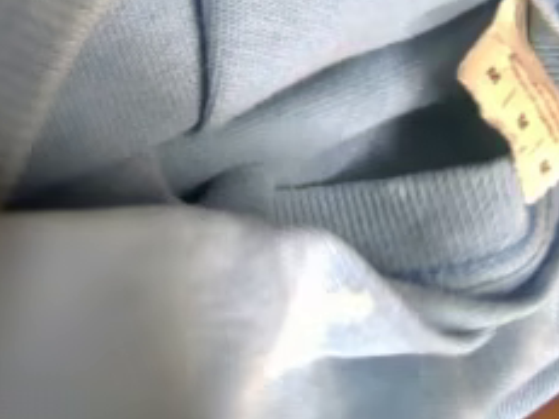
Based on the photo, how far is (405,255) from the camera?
12.4 cm

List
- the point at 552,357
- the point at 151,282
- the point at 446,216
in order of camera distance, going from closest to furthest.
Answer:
the point at 151,282, the point at 446,216, the point at 552,357

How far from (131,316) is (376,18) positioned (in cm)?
5.2

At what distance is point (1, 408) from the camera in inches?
3.12

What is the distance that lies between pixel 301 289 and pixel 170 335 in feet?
0.073

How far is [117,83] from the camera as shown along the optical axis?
0.092 metres

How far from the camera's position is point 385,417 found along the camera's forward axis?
14.1 centimetres

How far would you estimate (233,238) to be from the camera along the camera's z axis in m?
0.101

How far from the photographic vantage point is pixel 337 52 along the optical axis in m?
0.109

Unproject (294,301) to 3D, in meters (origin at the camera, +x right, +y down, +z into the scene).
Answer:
(0.001, 0.012, 0.107)

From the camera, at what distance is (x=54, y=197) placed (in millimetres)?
94

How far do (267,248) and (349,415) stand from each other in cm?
4.8

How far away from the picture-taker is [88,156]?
9.4 cm

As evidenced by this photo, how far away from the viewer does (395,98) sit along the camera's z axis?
0.120m

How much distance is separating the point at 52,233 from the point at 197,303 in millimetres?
20

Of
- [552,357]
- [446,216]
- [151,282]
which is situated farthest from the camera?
[552,357]

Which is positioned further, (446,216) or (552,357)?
(552,357)

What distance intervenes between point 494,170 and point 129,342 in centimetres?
6.2

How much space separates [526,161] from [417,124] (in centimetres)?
1.8

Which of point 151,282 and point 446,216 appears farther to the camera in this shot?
point 446,216

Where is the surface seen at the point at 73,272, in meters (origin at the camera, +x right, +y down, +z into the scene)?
(-0.023, 0.007, 0.087)

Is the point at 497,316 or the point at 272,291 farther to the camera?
the point at 497,316

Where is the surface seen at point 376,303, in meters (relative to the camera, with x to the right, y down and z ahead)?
(0.013, 0.013, 0.118)
